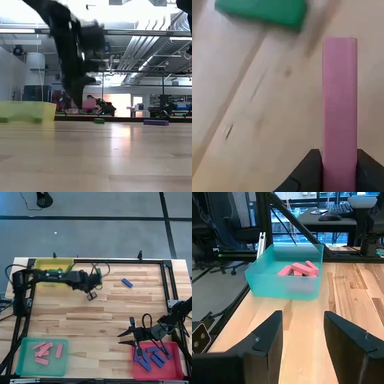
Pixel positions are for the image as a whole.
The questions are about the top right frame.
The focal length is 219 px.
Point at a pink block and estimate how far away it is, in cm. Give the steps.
Pixel: (339, 121)
Endpoints: (323, 128), (356, 128)
Size in pixels = 356 - 323 = 33 px
Physical size ≈ 1.2 cm
Depth = focal length × physical size / size in pixels = 219 × 1.2 / 33 = 8.0 cm
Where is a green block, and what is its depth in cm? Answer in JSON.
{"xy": [260, 11], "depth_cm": 16.2}
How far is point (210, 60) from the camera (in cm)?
18.5
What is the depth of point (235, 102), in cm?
17.9
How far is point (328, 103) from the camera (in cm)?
8.2
